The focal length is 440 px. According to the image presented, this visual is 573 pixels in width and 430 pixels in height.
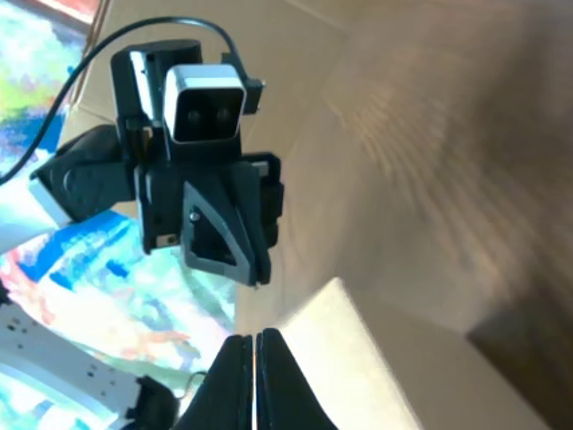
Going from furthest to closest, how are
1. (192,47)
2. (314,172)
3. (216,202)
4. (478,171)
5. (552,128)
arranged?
(314,172) > (478,171) > (192,47) > (552,128) > (216,202)

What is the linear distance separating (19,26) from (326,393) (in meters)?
0.996

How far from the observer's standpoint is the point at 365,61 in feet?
2.355

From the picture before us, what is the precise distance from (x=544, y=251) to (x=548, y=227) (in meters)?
0.015

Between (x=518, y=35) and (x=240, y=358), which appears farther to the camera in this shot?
(x=518, y=35)

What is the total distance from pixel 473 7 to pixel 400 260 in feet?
0.889

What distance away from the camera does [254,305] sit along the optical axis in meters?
0.792

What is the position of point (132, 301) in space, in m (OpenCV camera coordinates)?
(-0.428, 0.239, 1.178)

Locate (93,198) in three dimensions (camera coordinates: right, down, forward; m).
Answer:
(-0.157, -0.014, 0.343)

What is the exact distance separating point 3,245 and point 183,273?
793 mm

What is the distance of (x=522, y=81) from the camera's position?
337 mm

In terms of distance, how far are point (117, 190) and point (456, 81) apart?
1.075ft

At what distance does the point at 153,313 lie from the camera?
1.200m

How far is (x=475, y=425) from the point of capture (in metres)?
0.187

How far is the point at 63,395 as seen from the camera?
18.73 inches

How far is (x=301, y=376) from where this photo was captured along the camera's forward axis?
70mm

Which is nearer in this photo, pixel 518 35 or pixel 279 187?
pixel 279 187

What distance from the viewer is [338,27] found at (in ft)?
2.903

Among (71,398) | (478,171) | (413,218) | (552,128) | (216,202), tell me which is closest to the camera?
(216,202)

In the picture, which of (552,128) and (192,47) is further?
(192,47)

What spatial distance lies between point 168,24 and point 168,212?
2.363 ft

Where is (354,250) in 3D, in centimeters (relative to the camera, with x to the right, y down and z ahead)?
(7.5, 3.9, 49.4)

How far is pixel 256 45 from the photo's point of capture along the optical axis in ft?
2.934
